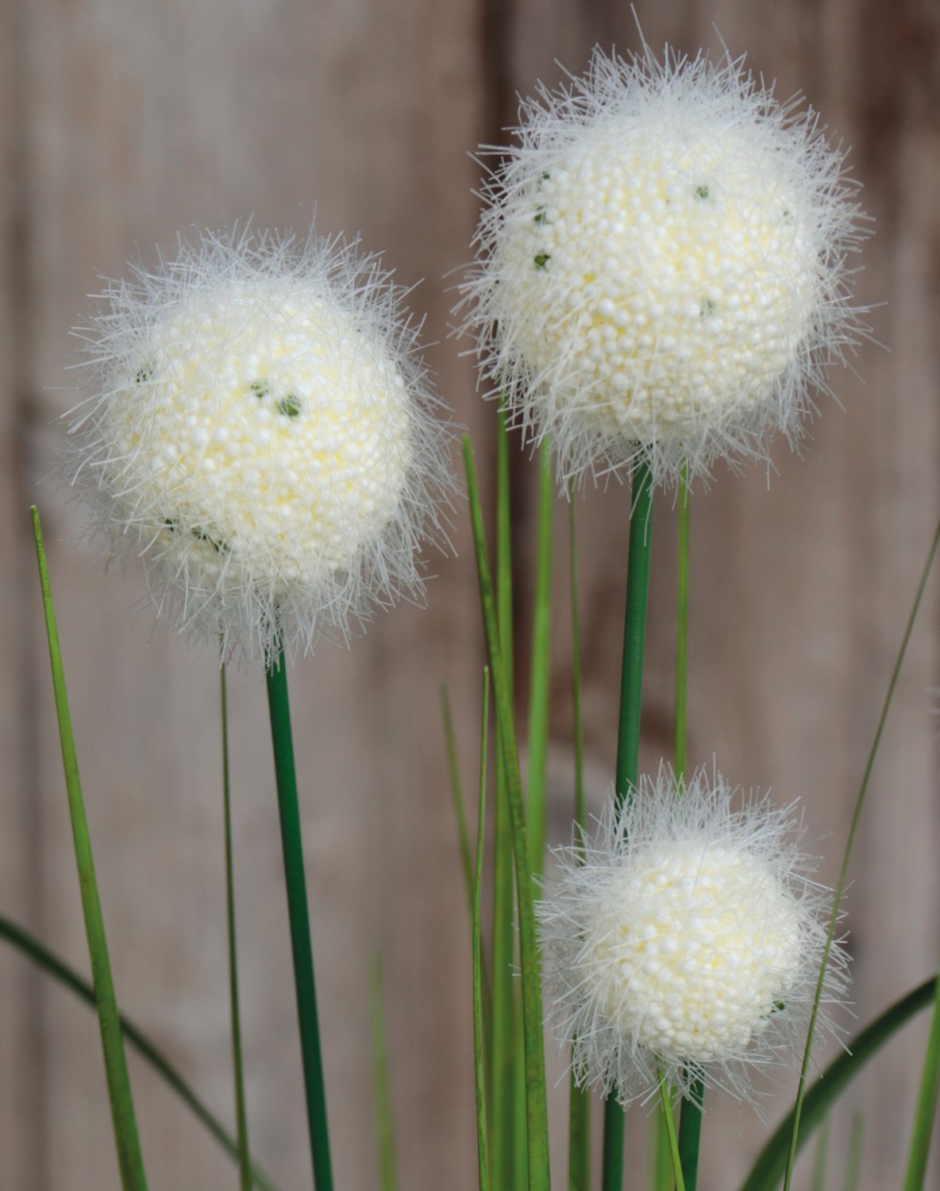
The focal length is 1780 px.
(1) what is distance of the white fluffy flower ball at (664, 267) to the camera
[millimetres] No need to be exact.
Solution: 245 millimetres
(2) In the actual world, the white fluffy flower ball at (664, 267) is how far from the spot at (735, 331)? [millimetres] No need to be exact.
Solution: 14 millimetres
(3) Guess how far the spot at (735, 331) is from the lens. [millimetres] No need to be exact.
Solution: 250 millimetres
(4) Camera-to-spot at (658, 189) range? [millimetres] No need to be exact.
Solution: 249 millimetres
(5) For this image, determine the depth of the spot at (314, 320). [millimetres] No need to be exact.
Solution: 262 millimetres
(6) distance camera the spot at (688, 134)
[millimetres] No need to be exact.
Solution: 257 millimetres
